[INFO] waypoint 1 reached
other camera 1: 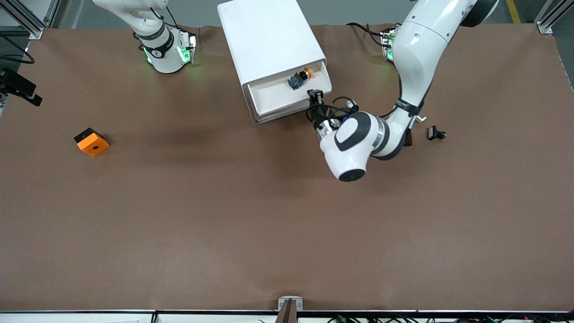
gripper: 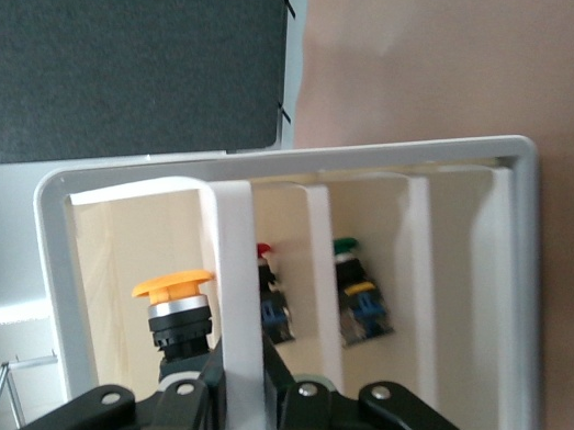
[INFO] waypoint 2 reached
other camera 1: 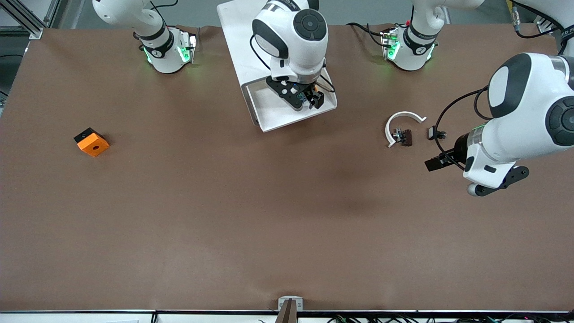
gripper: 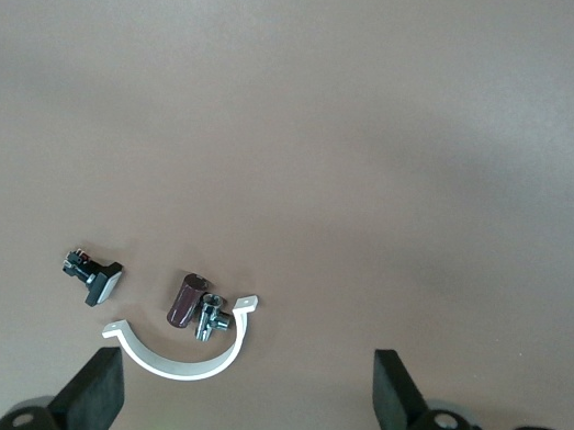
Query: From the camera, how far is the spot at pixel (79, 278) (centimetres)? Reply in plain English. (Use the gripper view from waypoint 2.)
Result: Approximately 49.6 centimetres.
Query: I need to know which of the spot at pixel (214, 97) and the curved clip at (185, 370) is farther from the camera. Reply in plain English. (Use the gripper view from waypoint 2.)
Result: The curved clip at (185, 370), I'd say.
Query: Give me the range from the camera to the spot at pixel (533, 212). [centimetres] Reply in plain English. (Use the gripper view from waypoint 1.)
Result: Maybe 28.2 centimetres.
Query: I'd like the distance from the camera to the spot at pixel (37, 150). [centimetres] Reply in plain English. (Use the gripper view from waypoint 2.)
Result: I'd estimate 46.3 centimetres.
